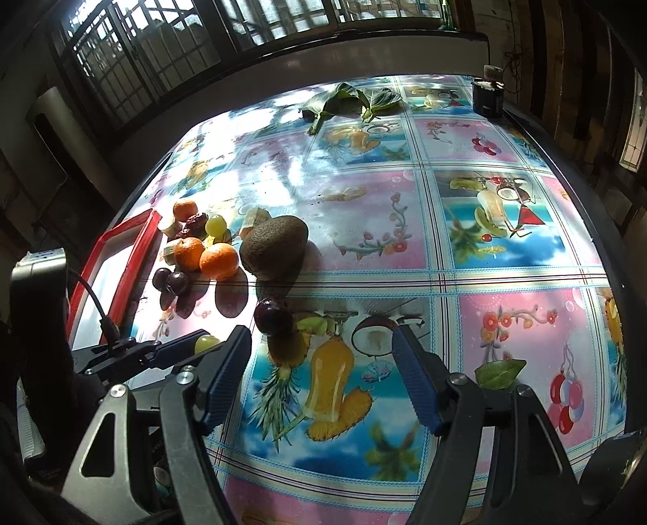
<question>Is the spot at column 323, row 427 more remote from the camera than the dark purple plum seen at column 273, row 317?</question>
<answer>no</answer>
